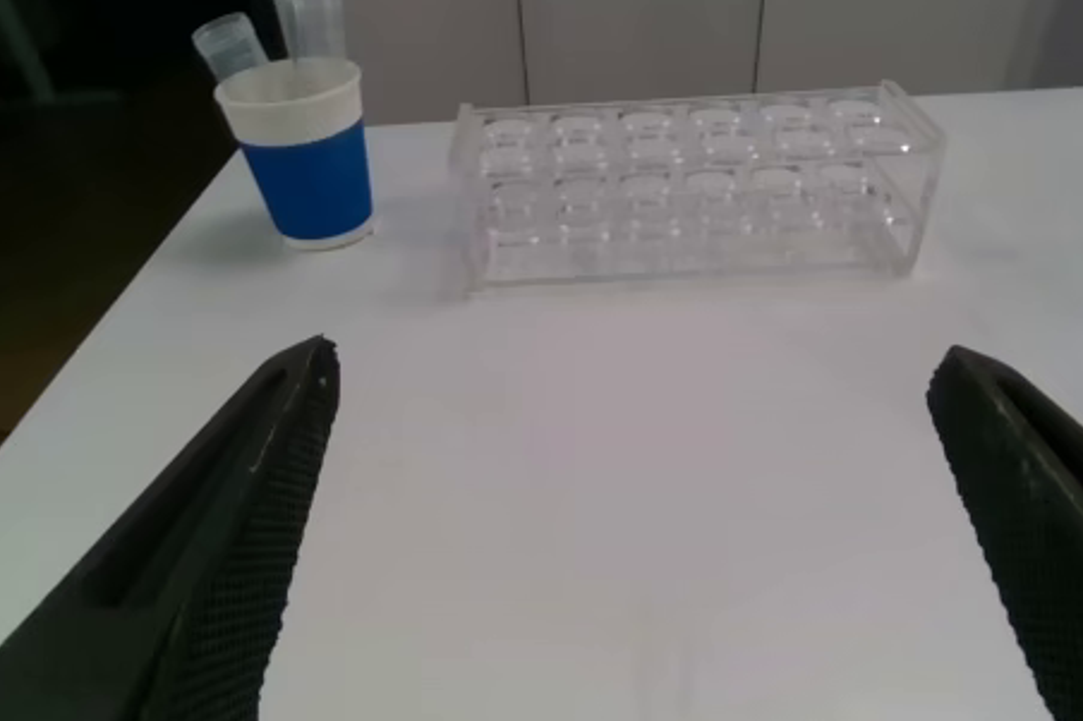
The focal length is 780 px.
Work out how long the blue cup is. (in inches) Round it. 4 inches, roughly.
